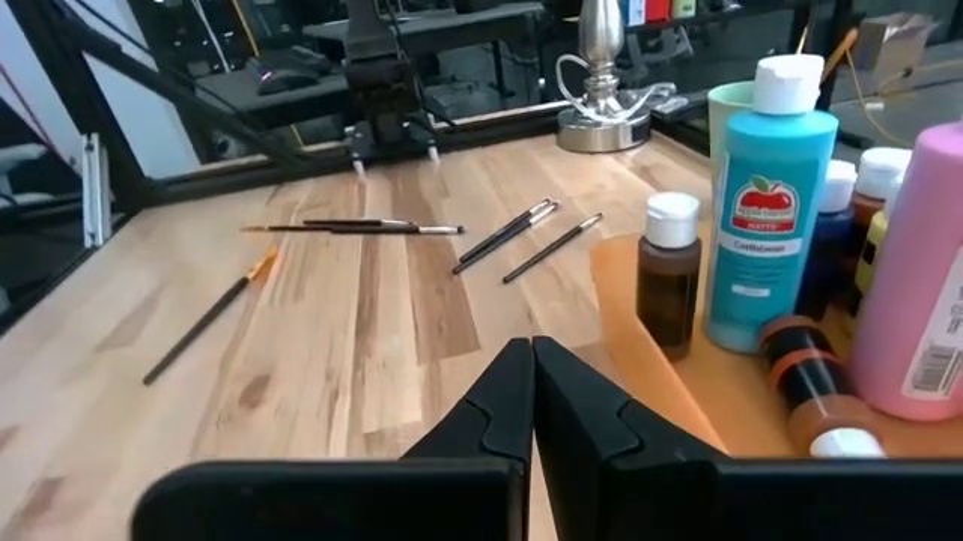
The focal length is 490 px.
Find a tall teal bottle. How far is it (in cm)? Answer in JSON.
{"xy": [780, 136], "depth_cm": 22.4}
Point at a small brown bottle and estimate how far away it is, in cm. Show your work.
Pixel: (670, 247)
Opposite edges: (637, 274), (697, 277)
Apparent size = √((697 − 637)² + (277 − 274)²) = 60 px
Physical size ≈ 3.1 cm
Distance from the camera = focal length × physical size / apparent size = 490 × 3.1 / 60 = 25.3 cm
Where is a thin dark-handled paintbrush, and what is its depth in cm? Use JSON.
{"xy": [262, 268], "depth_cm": 47.5}
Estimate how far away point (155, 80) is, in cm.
60.8
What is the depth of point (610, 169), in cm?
58.6
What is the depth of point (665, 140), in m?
0.653
